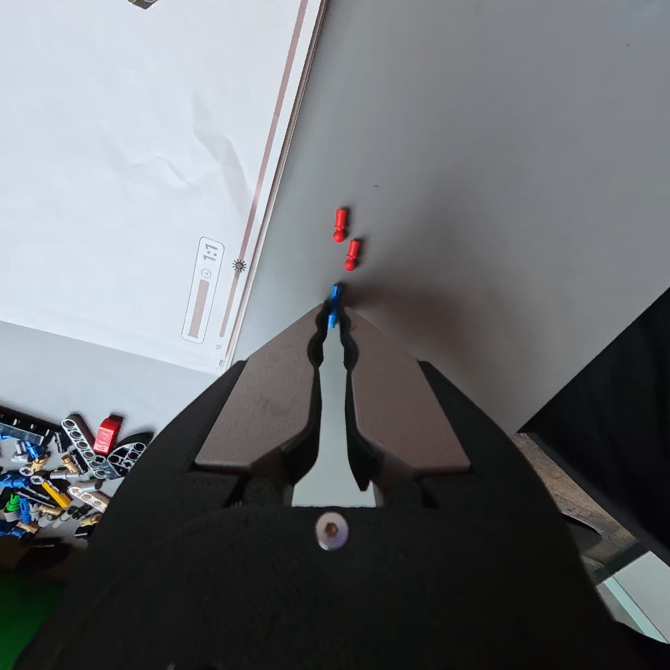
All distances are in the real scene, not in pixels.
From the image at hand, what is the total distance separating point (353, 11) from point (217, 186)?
85 mm

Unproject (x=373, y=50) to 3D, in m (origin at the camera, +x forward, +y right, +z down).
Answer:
(0.113, 0.016, -0.115)

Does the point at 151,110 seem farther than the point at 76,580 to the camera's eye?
Yes

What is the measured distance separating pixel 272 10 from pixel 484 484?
0.161m

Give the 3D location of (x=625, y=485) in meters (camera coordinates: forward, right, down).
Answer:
(0.249, 0.257, 0.133)

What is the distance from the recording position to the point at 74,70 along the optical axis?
0.338 ft

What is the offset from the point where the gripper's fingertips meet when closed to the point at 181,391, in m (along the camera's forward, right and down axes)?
(0.013, -0.089, 0.048)

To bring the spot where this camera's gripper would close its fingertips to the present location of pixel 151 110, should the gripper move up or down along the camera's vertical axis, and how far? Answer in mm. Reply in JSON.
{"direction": "up", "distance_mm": 73}

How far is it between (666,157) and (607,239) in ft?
0.137

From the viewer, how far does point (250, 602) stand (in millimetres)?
42

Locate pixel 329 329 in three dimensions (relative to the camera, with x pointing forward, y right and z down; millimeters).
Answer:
(159, -3, -3)

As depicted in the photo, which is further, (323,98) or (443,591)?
(323,98)

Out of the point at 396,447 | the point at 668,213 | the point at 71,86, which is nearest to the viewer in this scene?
the point at 396,447

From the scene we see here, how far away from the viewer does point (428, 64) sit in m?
0.117

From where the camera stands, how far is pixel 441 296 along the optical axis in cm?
15.8

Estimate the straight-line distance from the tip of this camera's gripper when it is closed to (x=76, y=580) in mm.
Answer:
127

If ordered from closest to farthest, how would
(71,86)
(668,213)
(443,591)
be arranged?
1. (443,591)
2. (71,86)
3. (668,213)

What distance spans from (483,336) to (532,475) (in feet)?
0.403

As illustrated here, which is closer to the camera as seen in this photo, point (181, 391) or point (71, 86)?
point (71, 86)

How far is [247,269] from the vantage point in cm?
13.9

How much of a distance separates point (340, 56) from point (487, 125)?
7.1cm

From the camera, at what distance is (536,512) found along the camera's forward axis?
5.6cm

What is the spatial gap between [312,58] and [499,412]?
0.733 feet

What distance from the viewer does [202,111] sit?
111mm

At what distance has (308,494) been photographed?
210mm

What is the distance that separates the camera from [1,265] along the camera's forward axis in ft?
0.422

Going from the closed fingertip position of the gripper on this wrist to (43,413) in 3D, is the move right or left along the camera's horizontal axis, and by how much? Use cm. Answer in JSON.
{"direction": "left", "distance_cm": 16.7}
